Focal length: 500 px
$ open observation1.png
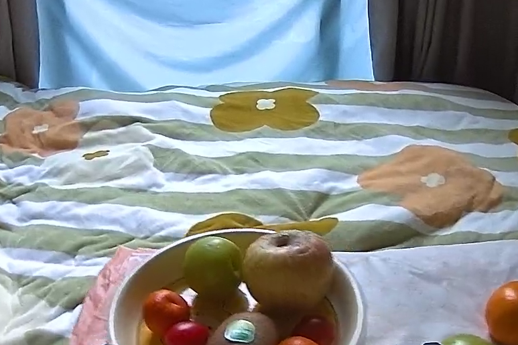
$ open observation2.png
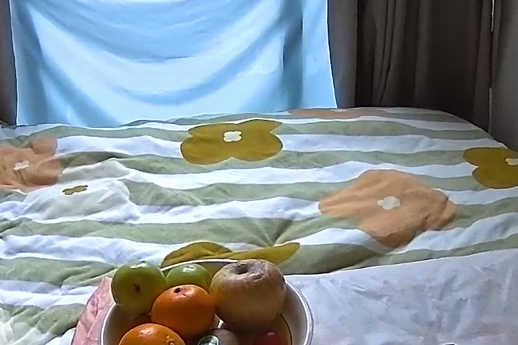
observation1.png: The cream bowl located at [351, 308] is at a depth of 0.381 metres.
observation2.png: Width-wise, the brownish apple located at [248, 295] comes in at 0.068 metres.
